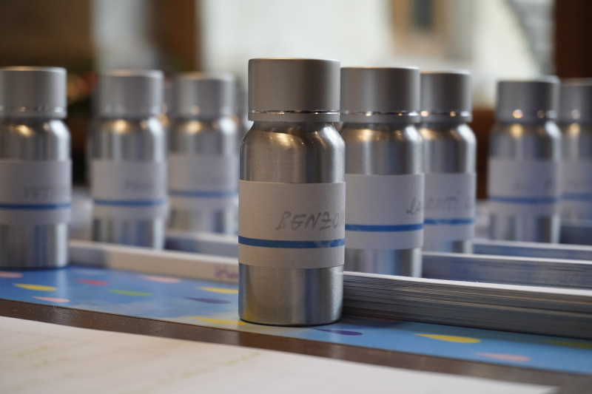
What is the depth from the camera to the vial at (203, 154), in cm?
63.0
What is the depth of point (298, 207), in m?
0.406
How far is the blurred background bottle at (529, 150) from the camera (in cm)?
62.4
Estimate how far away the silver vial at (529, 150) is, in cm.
62.4
